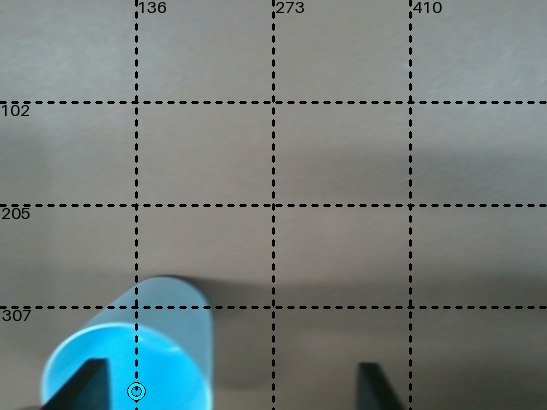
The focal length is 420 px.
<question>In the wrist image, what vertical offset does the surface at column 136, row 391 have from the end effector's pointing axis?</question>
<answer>3.8 cm down</answer>
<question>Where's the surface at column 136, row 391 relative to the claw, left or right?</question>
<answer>left</answer>
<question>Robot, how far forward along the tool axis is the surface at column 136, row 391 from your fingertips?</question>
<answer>7.0 cm</answer>
